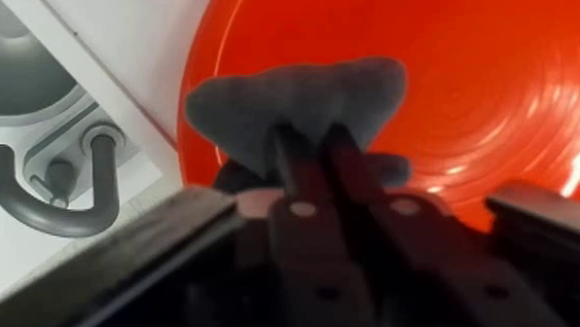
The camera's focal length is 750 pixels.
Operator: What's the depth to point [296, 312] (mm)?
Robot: Roughly 97mm
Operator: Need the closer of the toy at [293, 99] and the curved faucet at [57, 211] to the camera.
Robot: The toy
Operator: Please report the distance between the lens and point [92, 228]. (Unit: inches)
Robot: Roughly 20.0in
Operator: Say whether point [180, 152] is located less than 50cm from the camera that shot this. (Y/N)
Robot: Y
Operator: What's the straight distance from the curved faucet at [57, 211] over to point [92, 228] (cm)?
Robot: Roughly 2.7cm
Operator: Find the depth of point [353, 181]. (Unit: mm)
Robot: Roughly 145mm
